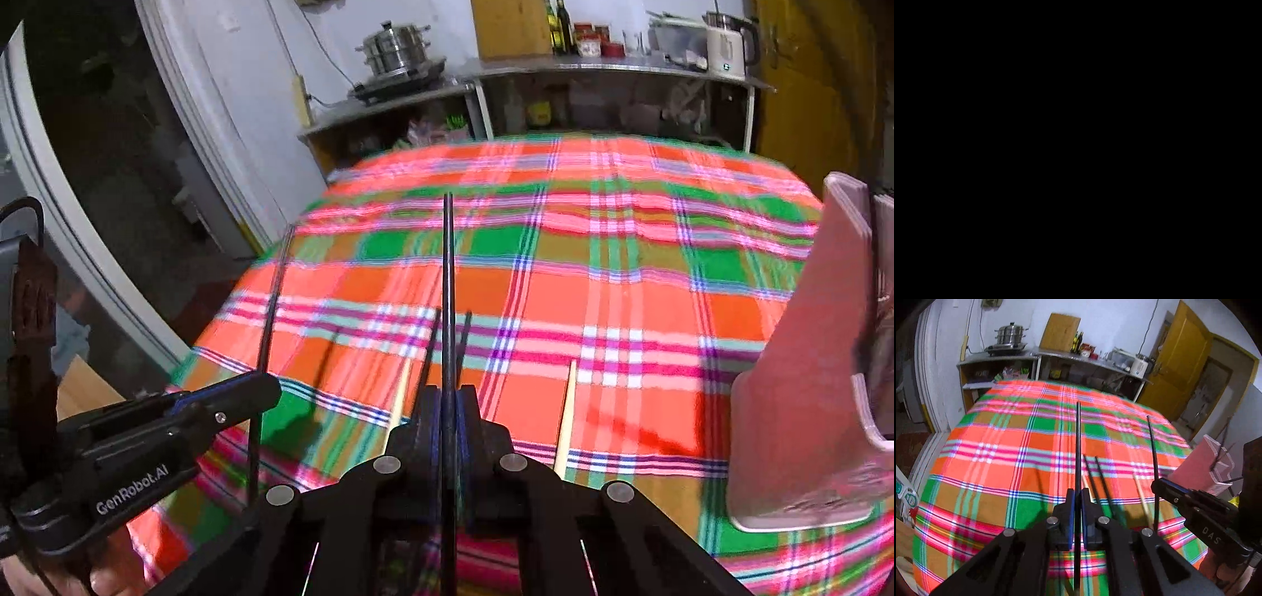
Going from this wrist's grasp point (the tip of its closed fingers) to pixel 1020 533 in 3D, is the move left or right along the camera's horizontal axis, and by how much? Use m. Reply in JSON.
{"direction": "left", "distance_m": 0.033}

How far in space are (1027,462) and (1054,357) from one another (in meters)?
1.350

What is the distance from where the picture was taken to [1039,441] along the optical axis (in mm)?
254

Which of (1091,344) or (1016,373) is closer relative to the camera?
(1016,373)

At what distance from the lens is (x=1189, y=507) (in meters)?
0.086

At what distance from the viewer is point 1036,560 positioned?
0.049 meters

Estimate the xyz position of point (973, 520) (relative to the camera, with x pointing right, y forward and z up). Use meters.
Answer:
(-0.137, 0.136, -0.086)

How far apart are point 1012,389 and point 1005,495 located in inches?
14.27

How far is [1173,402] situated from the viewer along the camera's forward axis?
1476 mm

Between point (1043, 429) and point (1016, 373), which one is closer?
point (1043, 429)

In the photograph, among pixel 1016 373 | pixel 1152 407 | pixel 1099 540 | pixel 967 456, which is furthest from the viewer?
pixel 1152 407

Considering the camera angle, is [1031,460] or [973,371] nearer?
[1031,460]

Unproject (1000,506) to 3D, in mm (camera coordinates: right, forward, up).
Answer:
(-103, 162, -68)

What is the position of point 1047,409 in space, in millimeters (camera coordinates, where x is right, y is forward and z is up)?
(-72, 325, 112)

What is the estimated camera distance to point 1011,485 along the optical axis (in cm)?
18.5

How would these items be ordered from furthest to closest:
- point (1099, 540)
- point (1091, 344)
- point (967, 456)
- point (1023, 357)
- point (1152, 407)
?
point (1152, 407) > point (1091, 344) > point (1023, 357) > point (967, 456) > point (1099, 540)

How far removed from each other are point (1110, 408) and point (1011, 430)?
0.996ft

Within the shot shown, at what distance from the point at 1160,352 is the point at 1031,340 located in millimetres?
1349

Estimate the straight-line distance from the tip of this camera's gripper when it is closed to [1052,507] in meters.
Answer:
0.072

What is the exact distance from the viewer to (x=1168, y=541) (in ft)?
0.582

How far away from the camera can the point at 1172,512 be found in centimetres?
22.2

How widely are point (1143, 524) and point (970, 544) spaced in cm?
26.0

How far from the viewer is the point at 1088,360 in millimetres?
1009

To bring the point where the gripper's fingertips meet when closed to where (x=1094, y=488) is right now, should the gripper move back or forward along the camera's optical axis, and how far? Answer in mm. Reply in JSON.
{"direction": "forward", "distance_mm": 91}

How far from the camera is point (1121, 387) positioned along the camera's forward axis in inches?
58.71

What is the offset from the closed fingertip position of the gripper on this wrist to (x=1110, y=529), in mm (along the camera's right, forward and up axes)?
(19, -59, -7)

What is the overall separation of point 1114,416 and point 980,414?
0.355 m
